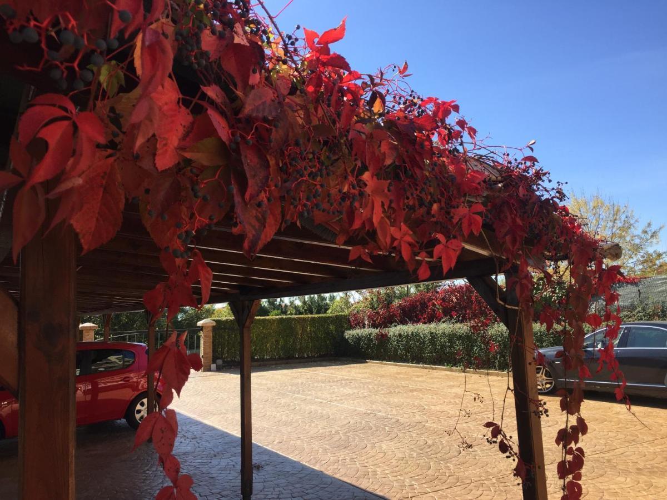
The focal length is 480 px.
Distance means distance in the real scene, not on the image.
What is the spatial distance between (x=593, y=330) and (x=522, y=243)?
2.85 ft

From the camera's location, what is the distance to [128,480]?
5.47m

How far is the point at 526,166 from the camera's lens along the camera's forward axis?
230 cm

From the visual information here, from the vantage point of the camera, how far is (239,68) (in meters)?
0.81

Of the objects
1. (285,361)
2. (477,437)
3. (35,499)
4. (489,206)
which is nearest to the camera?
(35,499)

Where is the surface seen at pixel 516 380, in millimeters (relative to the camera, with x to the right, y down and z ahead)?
(990, 704, 2607)

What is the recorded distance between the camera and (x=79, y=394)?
23.4 feet

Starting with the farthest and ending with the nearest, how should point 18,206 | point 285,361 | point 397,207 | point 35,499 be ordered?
point 285,361, point 397,207, point 35,499, point 18,206

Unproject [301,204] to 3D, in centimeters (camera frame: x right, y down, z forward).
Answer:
(-7, -11, 113)

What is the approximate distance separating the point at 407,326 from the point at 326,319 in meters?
4.45

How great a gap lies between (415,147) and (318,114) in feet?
1.27

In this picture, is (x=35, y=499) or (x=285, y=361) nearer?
(x=35, y=499)

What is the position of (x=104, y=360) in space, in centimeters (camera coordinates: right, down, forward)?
(-363, 175, 764)

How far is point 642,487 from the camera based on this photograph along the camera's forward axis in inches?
191

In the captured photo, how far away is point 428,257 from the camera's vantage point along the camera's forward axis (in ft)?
8.86

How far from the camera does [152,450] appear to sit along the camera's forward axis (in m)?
6.89

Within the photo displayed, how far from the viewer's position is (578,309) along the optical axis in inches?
96.7

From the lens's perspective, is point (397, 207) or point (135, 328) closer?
point (397, 207)

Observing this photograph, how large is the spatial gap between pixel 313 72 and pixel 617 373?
96.9 inches

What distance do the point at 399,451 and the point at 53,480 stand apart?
232 inches

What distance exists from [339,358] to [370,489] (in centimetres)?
1444

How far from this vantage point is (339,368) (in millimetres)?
16016
